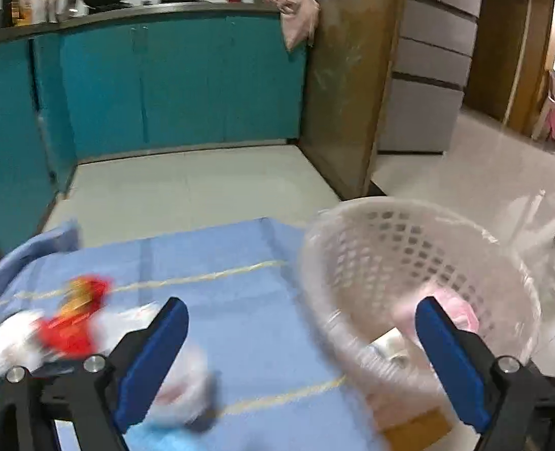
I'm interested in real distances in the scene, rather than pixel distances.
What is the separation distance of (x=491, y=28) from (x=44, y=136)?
4839 mm

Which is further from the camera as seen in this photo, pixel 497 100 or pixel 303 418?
pixel 497 100

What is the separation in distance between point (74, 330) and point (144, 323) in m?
0.067

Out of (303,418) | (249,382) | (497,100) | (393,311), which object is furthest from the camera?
(497,100)

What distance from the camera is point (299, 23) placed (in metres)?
1.273

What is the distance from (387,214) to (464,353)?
346mm

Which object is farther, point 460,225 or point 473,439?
point 473,439

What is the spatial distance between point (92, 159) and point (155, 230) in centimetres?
76.4

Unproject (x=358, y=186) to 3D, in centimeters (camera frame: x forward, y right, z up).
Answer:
(116.9, 31.3, 14.9)

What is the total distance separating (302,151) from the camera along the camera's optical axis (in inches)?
67.62

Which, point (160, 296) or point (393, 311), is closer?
point (160, 296)

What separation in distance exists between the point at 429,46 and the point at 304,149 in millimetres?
957

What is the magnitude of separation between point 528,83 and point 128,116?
14.043ft

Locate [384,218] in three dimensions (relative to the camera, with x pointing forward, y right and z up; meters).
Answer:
(0.401, 0.142, 0.009)

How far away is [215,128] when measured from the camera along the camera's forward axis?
156.5 centimetres

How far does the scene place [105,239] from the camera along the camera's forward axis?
1020 mm

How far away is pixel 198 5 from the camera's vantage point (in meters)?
1.148

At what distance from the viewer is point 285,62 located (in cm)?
143.9

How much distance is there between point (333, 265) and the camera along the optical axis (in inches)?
13.79

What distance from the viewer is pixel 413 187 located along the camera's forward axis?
149.3 centimetres

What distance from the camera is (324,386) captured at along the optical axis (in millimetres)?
235

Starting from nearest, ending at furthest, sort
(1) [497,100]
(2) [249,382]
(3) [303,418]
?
(3) [303,418], (2) [249,382], (1) [497,100]

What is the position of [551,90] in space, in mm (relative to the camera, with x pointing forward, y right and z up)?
(2476, 3399, 1692)
